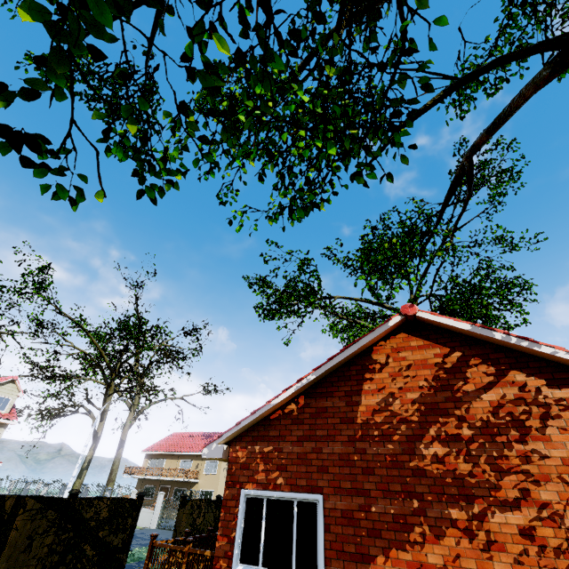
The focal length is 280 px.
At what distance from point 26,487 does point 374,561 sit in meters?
44.8

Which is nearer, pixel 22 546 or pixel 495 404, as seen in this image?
pixel 495 404

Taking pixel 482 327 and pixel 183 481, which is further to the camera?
pixel 183 481

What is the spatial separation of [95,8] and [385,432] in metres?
7.44

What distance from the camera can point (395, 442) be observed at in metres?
6.15

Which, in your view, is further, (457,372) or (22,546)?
(22,546)

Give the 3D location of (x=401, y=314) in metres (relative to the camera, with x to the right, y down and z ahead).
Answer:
(3.05, 0.78, 7.42)

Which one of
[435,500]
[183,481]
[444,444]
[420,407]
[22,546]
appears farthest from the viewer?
[183,481]

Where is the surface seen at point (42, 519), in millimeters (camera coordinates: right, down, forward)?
(-7285, 7071, 8555)

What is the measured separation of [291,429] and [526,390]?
5166 millimetres

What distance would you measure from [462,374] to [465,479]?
2.02 m

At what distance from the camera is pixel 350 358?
7547 millimetres

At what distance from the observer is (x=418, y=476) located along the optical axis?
224 inches

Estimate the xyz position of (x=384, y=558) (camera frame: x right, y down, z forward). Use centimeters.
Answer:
(183, 502, 521)

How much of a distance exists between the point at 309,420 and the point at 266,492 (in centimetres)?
182

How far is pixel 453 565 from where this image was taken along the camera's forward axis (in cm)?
484

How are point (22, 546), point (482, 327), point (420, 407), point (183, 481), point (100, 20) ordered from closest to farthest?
point (100, 20) → point (420, 407) → point (482, 327) → point (22, 546) → point (183, 481)

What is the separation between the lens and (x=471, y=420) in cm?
585

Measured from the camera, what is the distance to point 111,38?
6.36 feet

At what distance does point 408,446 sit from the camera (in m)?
6.02

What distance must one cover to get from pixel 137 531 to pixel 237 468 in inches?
938

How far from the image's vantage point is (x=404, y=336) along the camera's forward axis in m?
7.36

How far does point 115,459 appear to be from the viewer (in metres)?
39.4
